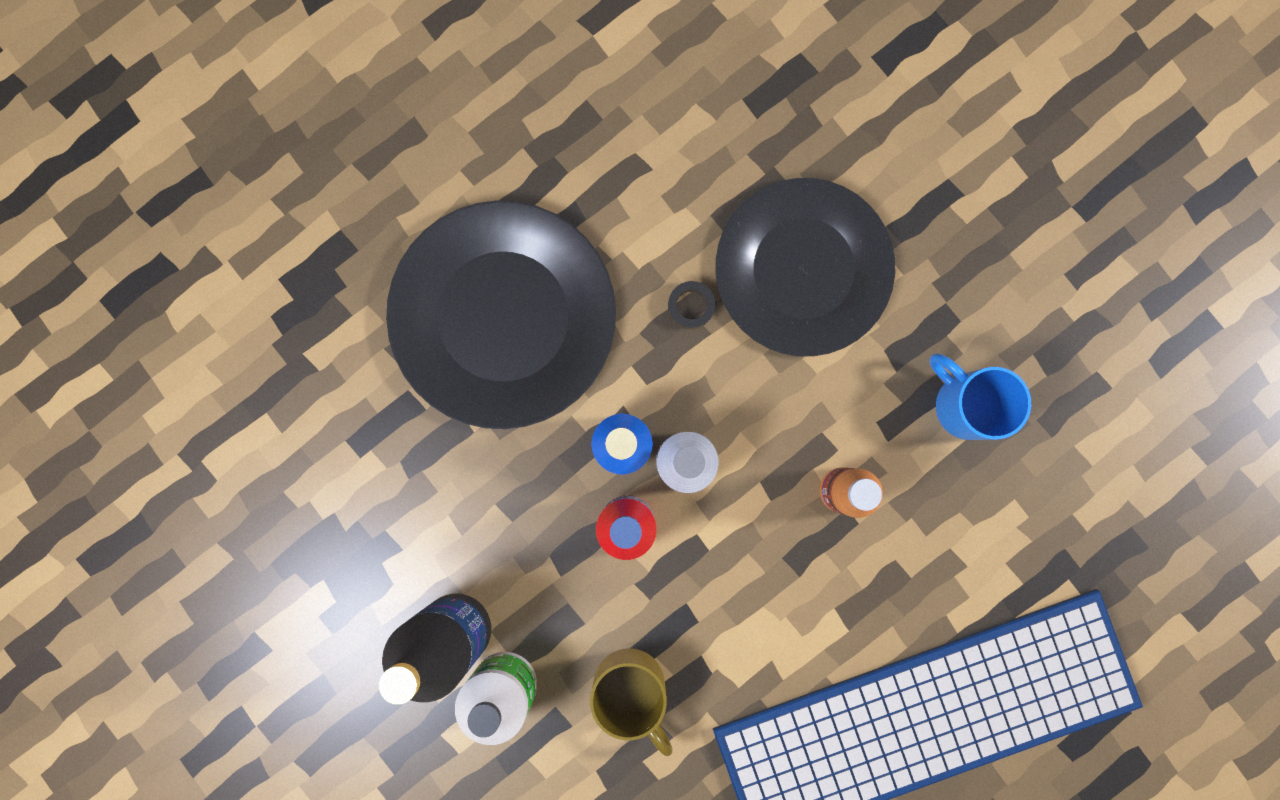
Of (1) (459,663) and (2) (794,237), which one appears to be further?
(2) (794,237)

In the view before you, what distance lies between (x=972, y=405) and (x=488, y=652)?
0.58m

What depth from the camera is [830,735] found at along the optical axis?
4.059ft

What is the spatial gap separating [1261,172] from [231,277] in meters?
1.12

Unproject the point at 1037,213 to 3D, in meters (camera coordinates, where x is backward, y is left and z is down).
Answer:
(-1.275, -0.430, -0.202)

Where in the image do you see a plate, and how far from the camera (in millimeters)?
(805,267), 1268 millimeters

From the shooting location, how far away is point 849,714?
1238 mm

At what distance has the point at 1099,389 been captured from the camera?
1267mm

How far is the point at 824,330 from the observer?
4.131ft

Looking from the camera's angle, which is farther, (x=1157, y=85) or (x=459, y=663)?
(x=1157, y=85)

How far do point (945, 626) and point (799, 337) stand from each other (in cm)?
34.5

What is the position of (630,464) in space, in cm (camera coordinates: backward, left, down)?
(-115.6, 0.9, 6.3)

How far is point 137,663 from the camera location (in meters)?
1.25

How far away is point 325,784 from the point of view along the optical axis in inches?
49.17

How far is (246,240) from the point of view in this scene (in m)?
1.27

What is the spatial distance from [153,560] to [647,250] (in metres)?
0.62

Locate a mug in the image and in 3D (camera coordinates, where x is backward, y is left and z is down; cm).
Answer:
(982, 401), at (-126.2, -36.6, 0.2)

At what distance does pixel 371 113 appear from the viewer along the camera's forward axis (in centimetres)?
128.0
